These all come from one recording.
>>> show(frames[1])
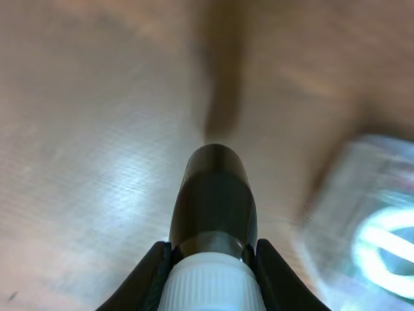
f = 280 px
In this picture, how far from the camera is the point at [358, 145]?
9.2 inches.
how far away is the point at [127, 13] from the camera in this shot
7.6 inches.
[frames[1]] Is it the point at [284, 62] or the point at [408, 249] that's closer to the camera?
The point at [408, 249].
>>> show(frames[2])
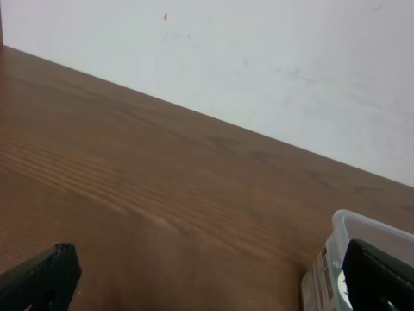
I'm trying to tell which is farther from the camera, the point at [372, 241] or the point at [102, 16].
The point at [102, 16].
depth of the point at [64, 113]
18.5 inches.
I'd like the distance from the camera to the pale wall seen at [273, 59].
21.7 inches.
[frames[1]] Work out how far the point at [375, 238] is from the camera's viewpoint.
6.9 inches.
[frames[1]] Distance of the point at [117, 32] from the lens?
7.7 inches.
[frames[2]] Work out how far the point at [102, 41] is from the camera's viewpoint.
23.5 inches.
